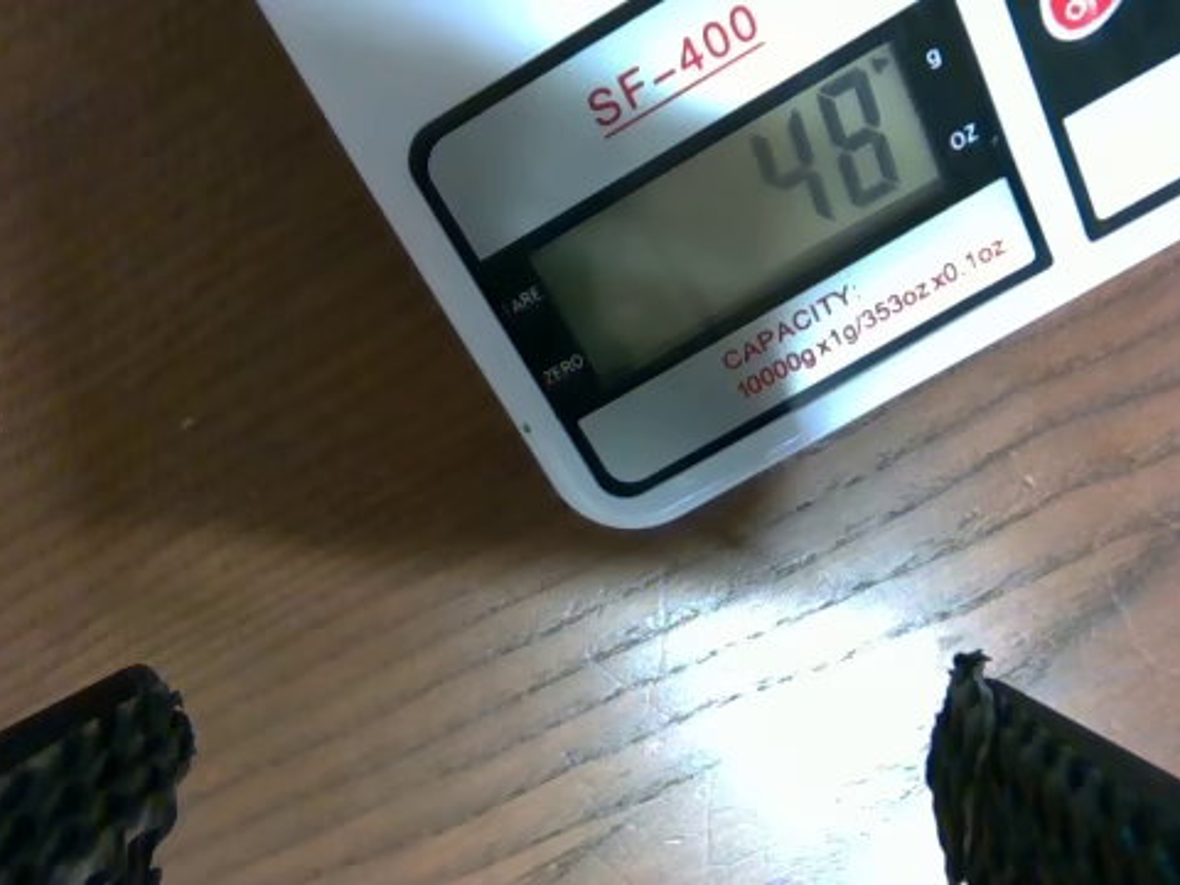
Q1. If you guide a person sharing the camera's view toward the display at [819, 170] by clock directions, with 12 straight ahead, is it closer to 9 o'clock or 3 o'clock?
A1. 3 o'clock

Q2. The display should sit in the middle of the final image. Trimming is not allowed, only adding canvas: which side, right or left?
A2. right

